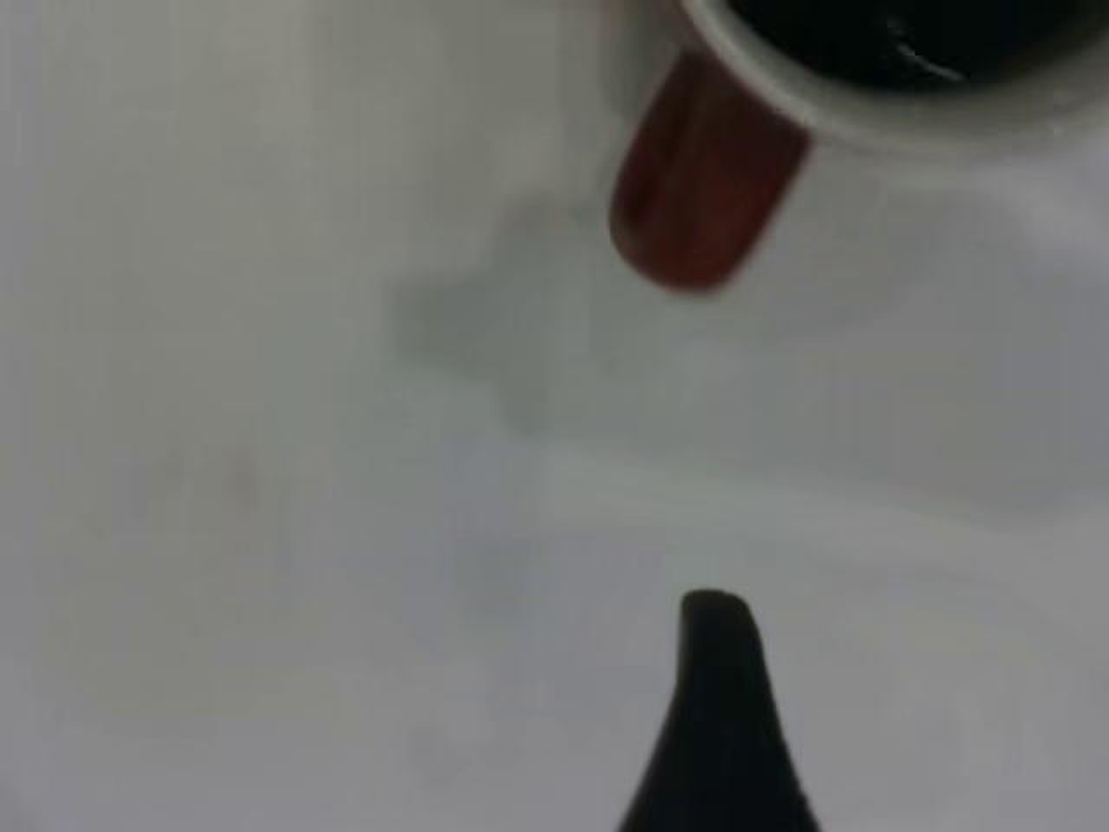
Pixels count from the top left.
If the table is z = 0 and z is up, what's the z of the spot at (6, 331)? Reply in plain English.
Its height is 0 millimetres.

